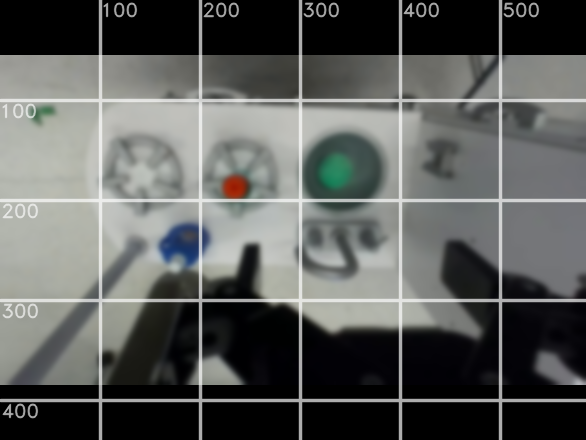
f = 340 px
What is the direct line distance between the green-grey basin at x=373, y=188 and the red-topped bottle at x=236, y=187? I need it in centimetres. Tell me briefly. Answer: roughly 25.2 centimetres
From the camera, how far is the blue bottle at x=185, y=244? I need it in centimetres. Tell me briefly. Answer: Estimated at 59.5 centimetres.
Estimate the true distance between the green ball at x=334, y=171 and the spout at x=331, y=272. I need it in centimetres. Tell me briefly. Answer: Somewhere around 20.5 centimetres.
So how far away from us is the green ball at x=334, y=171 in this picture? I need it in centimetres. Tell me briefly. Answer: It's roughly 61.3 centimetres from the lens.
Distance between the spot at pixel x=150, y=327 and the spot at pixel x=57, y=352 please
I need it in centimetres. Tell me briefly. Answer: Looks like 42.1 centimetres.
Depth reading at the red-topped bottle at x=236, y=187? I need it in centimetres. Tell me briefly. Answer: The depth is 56.4 centimetres.
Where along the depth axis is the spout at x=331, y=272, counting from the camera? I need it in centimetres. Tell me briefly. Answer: The spout at x=331, y=272 sits about 49.5 centimetres away.
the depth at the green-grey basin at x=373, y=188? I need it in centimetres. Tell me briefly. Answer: It's 62.3 centimetres away.
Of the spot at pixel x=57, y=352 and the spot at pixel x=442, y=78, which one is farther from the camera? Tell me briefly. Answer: The spot at pixel x=442, y=78.
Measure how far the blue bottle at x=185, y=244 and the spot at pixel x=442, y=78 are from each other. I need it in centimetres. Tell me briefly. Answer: Close to 85.6 centimetres.
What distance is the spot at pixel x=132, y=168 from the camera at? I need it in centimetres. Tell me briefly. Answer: Somewhere near 59.6 centimetres.
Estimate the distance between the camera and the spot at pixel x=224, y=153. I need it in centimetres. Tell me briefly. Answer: It's roughly 59.0 centimetres from the lens.
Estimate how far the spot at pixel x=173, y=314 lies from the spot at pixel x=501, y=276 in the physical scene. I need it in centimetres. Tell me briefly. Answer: Close to 11.9 centimetres.
